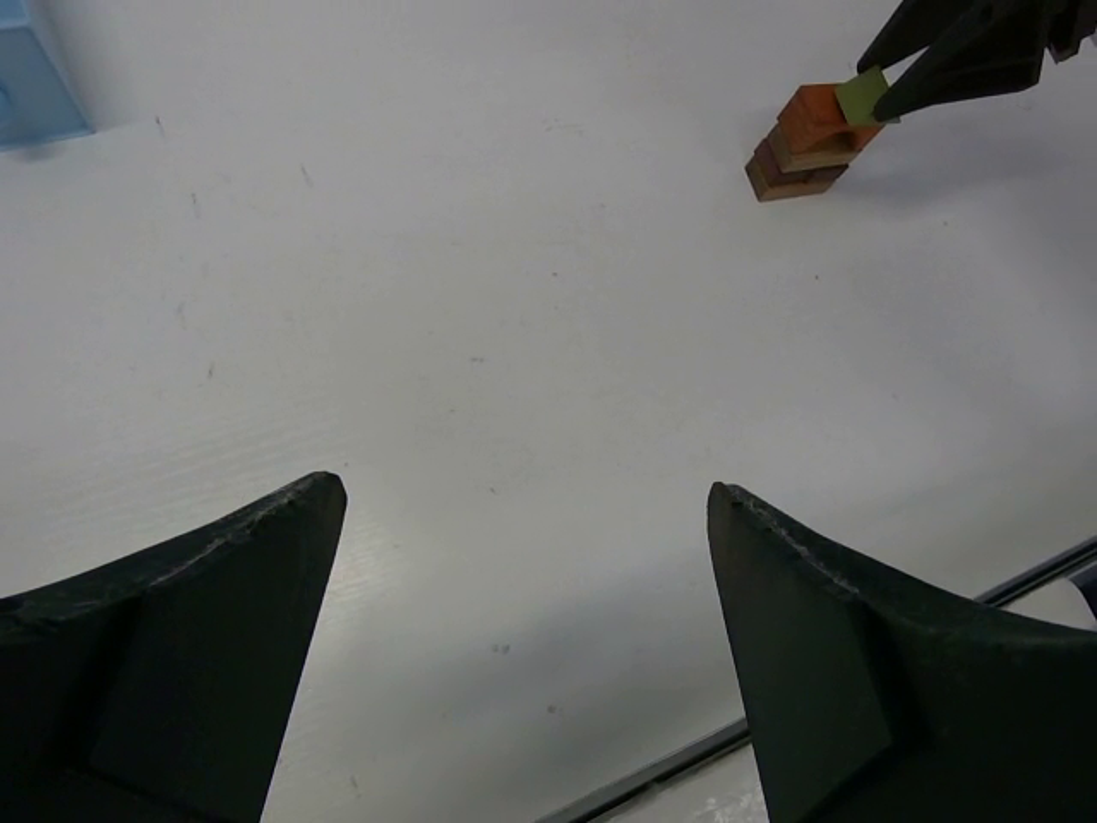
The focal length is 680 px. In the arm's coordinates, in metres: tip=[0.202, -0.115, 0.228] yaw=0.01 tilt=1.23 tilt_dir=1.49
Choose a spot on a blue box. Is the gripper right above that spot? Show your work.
Blue box: pixel (40, 110)
Going straight down, the gripper lands at: (437, 583)
Gap right in the image ≈ -0.227 m
Gap up in the image ≈ 0.234 m
Image right, in the arm's axes = (cos(yaw), sin(yaw)) = (cos(0.01), sin(0.01)) = (1.000, 0.010)
Image up, in the arm's axes = (-sin(yaw), cos(yaw)) = (-0.010, 1.000)
Move = gap right × image right + gap up × image up = -0.227 × (1.000, 0.010) + 0.234 × (-0.010, 1.000) = (-0.229, 0.232) m
Target = tip + move = (0.202, -0.115) + (-0.229, 0.232) = (-0.027, 0.117) m
Distance to move = √((-0.229)² + 0.232²) = 0.326 m
Lined up (within 0.02 m)? 0.326 ≥ 0.02, so no
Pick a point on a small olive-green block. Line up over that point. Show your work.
Small olive-green block: pixel (859, 95)
Going straight down, the gripper lands at: (437, 583)
Gap right in the image ≈ 0.230 m
Gap up in the image ≈ 0.289 m
Image right, in the arm's axes = (cos(yaw), sin(yaw)) = (cos(0.01), sin(0.01)) = (1.000, 0.010)
Image up, in the arm's axes = (-sin(yaw), cos(yaw)) = (-0.010, 1.000)
Move = gap right × image right + gap up × image up = 0.230 × (1.000, 0.010) + 0.289 × (-0.010, 1.000) = (0.227, 0.291) m
Target = tip + move = (0.202, -0.115) + (0.227, 0.291) = (0.429, 0.176) m
Distance to move = √(0.227² + 0.291²) = 0.369 m
Lined up to begin with (within 0.02 m)? 0.369 ≥ 0.02, so no
